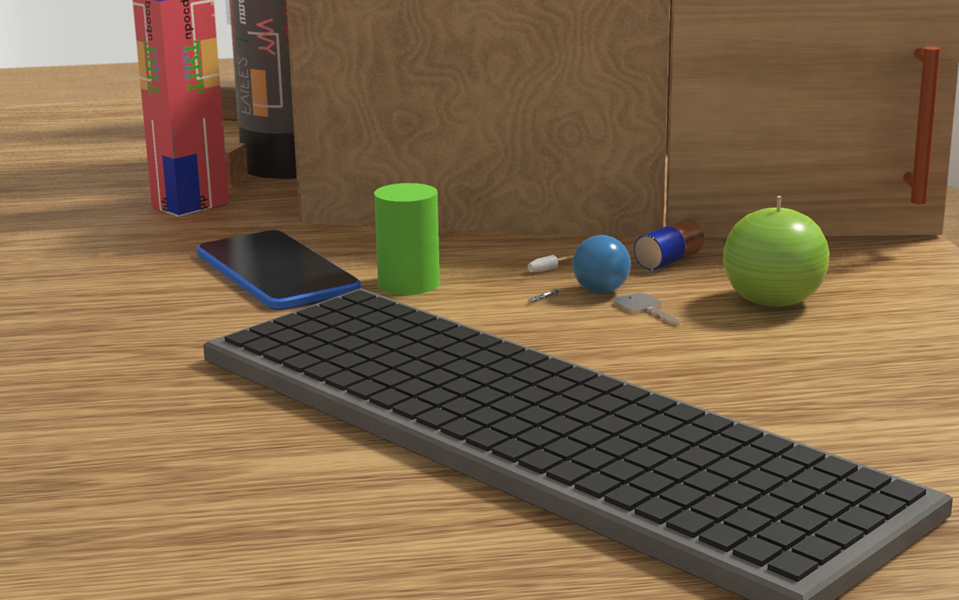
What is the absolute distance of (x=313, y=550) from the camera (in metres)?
0.747

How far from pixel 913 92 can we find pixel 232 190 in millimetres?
555

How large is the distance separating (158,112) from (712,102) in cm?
43.0

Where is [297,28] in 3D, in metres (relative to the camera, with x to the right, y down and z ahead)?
(-0.136, -0.203, 1.166)

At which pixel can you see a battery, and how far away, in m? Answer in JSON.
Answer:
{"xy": [668, 244], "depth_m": 1.101}

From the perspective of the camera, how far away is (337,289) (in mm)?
1062

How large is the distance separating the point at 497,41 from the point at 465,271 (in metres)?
0.173

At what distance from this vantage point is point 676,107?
1.128m

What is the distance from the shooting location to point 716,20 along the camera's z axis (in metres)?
1.106

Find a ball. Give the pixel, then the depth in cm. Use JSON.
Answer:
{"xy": [601, 264], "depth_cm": 104.2}

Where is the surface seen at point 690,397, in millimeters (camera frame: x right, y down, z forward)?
(122, 57, 904)

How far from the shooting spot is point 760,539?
0.716 meters

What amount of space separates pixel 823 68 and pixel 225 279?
45.4cm

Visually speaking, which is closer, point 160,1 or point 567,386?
point 567,386

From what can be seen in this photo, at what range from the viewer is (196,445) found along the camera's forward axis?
0.855 m

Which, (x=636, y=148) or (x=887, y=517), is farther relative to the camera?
(x=636, y=148)

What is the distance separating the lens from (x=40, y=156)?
141.9 cm

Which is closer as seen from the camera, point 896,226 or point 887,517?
point 887,517

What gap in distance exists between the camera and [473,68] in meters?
1.154
